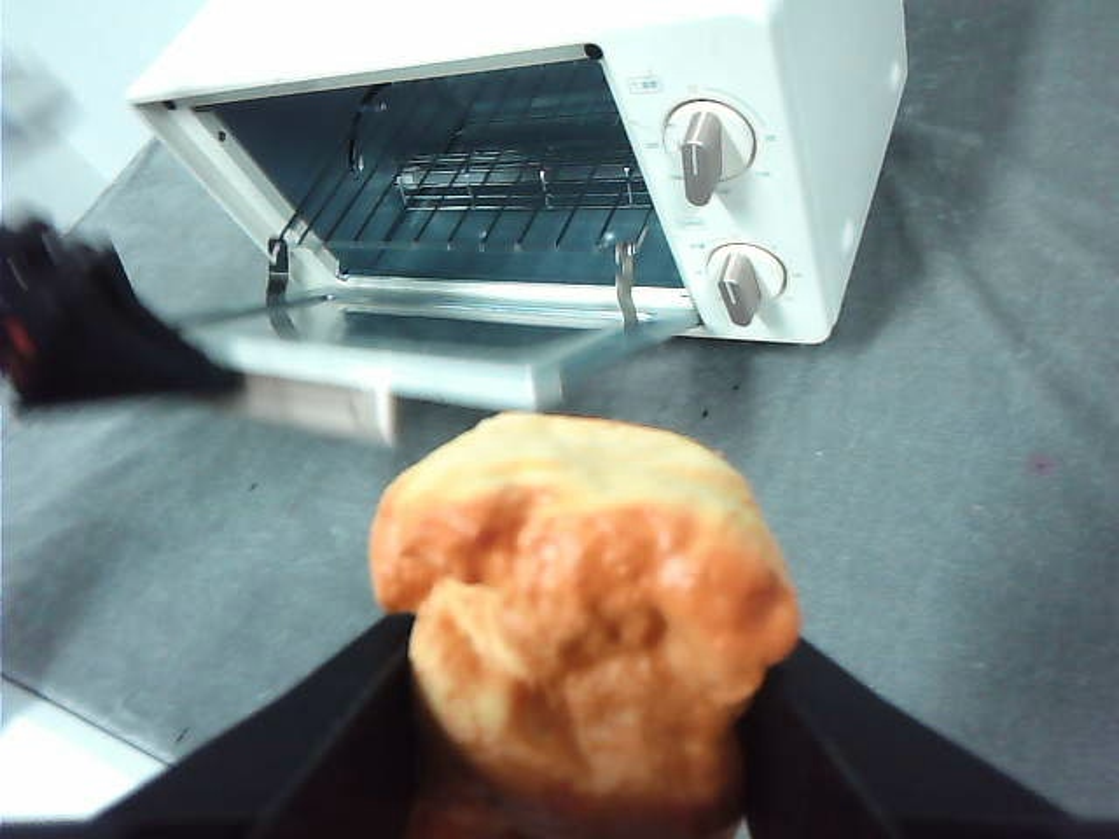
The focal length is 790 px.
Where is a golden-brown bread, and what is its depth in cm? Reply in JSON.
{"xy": [577, 596], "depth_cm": 8.1}
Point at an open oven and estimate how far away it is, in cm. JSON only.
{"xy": [805, 105], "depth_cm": 30.0}
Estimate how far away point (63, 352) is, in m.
0.33
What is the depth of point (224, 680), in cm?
43.8
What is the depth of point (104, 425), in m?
0.62
